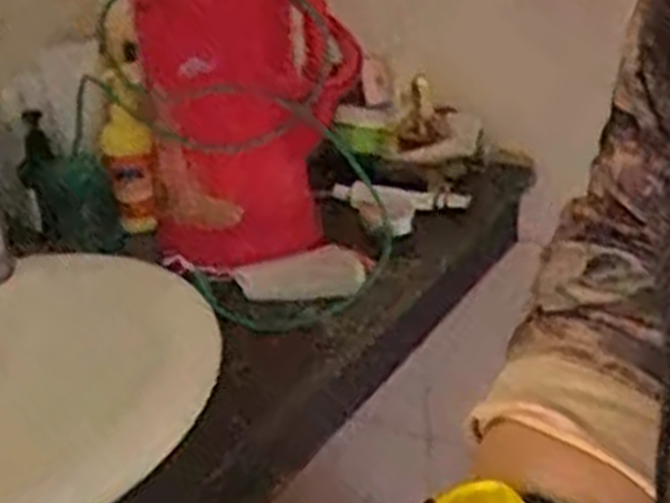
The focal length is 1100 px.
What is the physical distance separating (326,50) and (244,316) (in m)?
0.262

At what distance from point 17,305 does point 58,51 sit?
11.79 inches

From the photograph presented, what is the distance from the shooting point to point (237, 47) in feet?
3.270

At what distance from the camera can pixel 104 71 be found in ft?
3.492

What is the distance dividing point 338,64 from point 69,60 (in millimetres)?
361

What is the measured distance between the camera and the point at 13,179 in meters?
1.080

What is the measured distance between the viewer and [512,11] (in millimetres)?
1177

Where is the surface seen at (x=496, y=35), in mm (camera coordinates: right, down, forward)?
(173, -231, 1182)

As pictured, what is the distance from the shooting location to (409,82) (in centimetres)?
118.6

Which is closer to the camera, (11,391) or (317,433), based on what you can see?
(317,433)

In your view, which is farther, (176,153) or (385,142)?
(385,142)

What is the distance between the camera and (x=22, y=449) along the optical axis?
3.705 feet

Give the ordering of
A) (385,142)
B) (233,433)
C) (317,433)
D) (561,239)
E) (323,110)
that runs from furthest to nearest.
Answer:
(385,142) → (323,110) → (317,433) → (233,433) → (561,239)

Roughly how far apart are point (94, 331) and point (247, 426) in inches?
15.73

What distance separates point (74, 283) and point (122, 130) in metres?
0.175

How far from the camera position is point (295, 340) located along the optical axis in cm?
92.6

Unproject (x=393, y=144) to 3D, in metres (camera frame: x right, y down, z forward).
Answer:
(0.065, -0.118, 1.222)

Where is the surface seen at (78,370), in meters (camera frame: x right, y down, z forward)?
(-0.276, 0.128, 1.185)

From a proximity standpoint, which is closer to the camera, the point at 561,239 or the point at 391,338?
the point at 561,239

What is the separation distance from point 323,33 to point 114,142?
0.248m

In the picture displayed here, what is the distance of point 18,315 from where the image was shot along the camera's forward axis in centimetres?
110.3

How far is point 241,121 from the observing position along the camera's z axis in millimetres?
1003

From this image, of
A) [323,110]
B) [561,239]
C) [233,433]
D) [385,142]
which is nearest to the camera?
[561,239]
